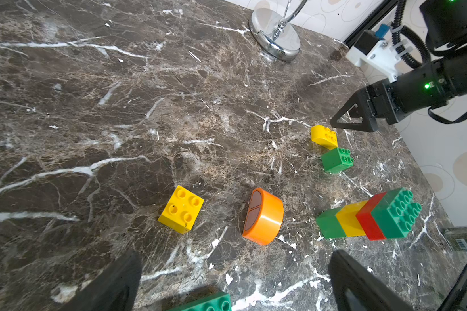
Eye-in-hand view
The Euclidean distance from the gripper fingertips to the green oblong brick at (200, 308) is 12.4cm.
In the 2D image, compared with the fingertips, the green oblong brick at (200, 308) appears lower.
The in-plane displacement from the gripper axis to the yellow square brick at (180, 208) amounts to 5.2cm to the left and 4.1cm down.
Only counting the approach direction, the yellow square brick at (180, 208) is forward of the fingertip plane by 8.2cm.
